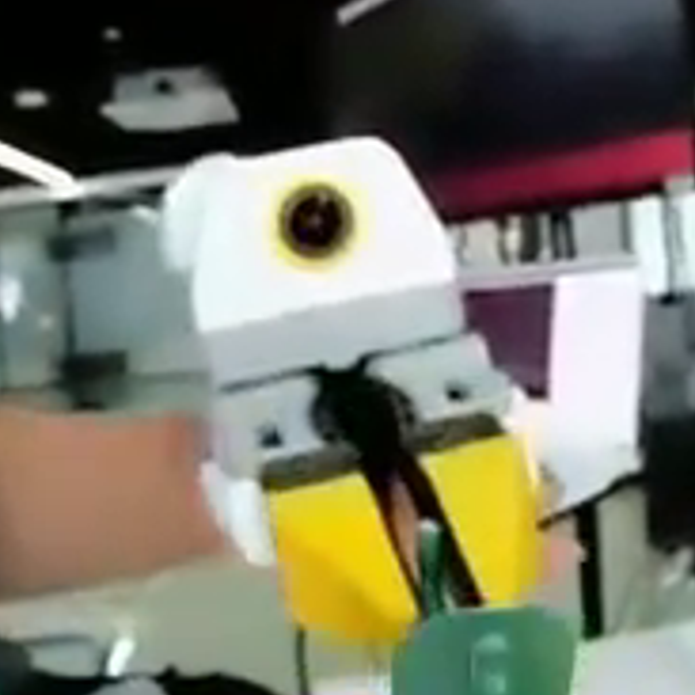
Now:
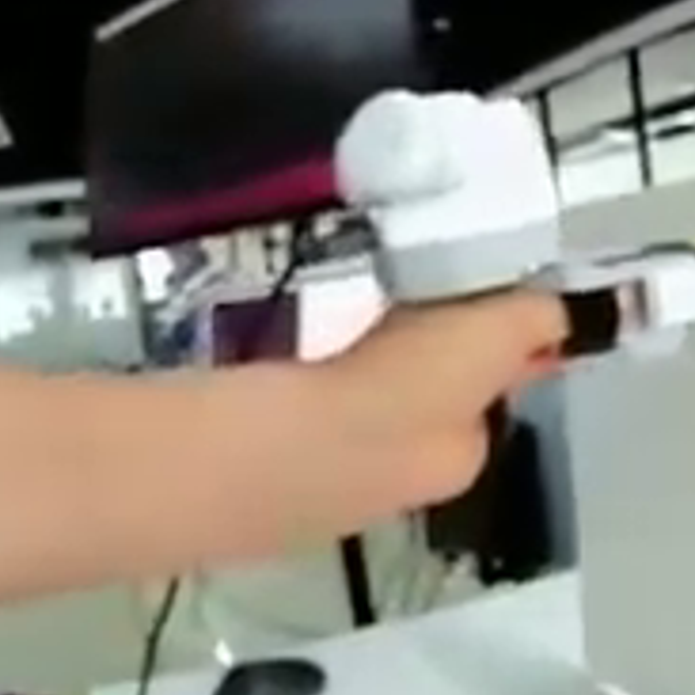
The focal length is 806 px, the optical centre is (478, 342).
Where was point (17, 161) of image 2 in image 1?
[243, 136]
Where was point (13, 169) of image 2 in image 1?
[239, 143]
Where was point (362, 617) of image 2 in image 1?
[592, 623]
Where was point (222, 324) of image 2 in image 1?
[472, 312]
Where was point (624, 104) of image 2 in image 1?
out of view
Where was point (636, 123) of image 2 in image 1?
out of view
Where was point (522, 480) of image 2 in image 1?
out of view
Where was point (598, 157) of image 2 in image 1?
out of view
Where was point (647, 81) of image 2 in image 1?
out of view
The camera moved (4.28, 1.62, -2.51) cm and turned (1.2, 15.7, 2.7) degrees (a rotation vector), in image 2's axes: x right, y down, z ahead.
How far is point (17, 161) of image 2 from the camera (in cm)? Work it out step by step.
In image 1: (243, 136)
Lens distortion: too large to triangulate
Depth ≈ 460.5 cm
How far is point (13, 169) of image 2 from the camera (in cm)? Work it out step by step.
In image 1: (239, 143)
Lens distortion: too large to triangulate
Depth ≈ 472.2 cm
